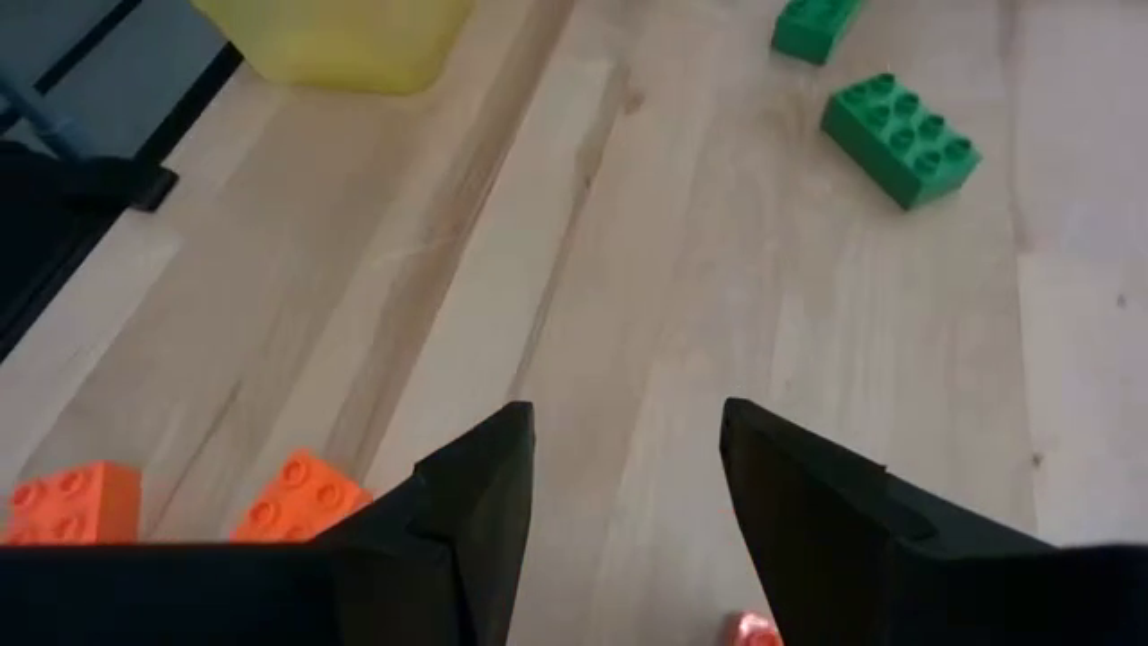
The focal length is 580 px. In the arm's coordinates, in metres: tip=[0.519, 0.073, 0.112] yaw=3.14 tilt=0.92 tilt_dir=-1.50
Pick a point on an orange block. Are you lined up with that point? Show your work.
Orange block: pixel (74, 505)
Where the gripper would land if it went straight down: (635, 545)
Offset right in the image ≈ -0.195 m
Offset up in the image ≈ 0.011 m
Image right, in the arm's axes = (cos(yaw), sin(yaw)) = (cos(3.14), sin(3.14)) = (-1.000, 0.002)
Image up, in the arm's axes = (-sin(yaw), cos(yaw)) = (-0.002, -1.000)
Move = offset right × image right + offset up × image up = -0.195 × (-1.000, 0.002) + 0.011 × (-0.002, -1.000) = (0.195, -0.011) m
Goal = tip + move = (0.519, 0.073) + (0.195, -0.011) = (0.714, 0.062) m
Distance to move = √(0.195² + (-0.011)²) = 0.195 m
Lined up (within 0.02 m)? 0.195 ≥ 0.02, so no
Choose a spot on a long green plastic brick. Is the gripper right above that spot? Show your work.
Long green plastic brick: pixel (899, 140)
Where the gripper would land if it went straight down: (635, 545)
Offset right in the image ≈ 0.124 m
Offset up in the image ≈ 0.160 m
Image right, in the arm's axes = (cos(yaw), sin(yaw)) = (cos(3.14), sin(3.14)) = (-1.000, 0.002)
Image up, in the arm's axes = (-sin(yaw), cos(yaw)) = (-0.002, -1.000)
Move = offset right × image right + offset up × image up = 0.124 × (-1.000, 0.002) + 0.160 × (-0.002, -1.000) = (-0.124, -0.160) m
Goal = tip + move = (0.519, 0.073) + (-0.124, -0.160) = (0.395, -0.087) m
Distance to move = √((-0.124)² + (-0.160)²) = 0.202 m
Lined up (within 0.02 m)? 0.202 ≥ 0.02, so no
